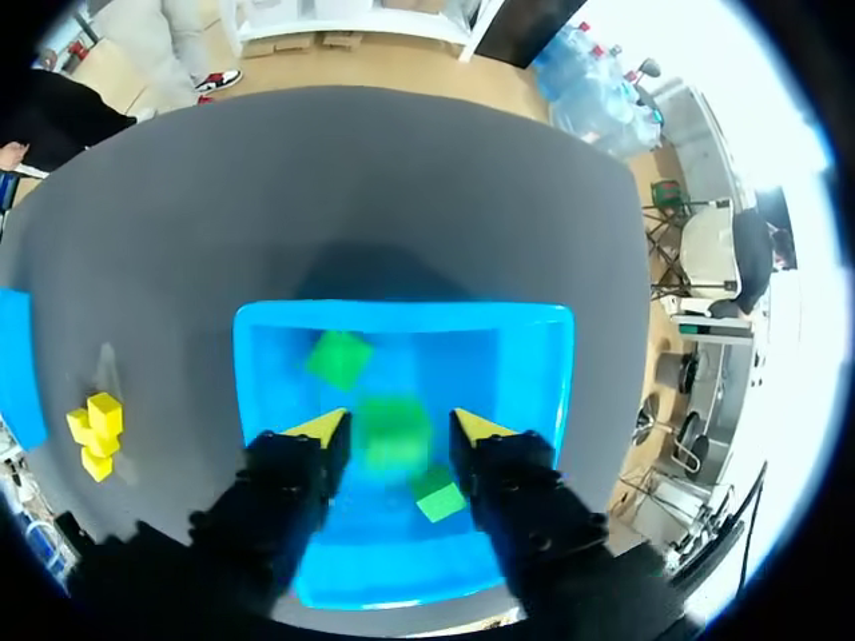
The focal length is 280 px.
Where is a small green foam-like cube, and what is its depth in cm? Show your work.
Location: (339, 357)
Edges: (315, 344), (361, 371)
Apparent span = √((361 − 315)² + (371 − 344)²) = 53 px
Actual span ≈ 3.4 cm
Depth = focal length × actual span ÷ apparent span = 280 × 3.4 ÷ 53 = 18.0 cm
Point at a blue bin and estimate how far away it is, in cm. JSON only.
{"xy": [490, 359], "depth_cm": 19.6}
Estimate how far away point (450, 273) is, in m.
0.20
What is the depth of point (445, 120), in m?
0.19
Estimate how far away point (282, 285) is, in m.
0.17
